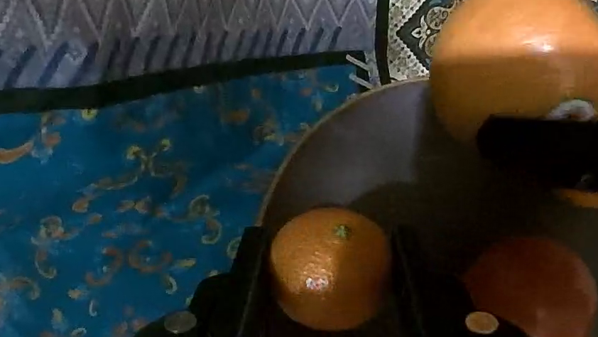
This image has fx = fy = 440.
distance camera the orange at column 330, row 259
10.0 cm
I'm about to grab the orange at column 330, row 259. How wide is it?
2.9 cm
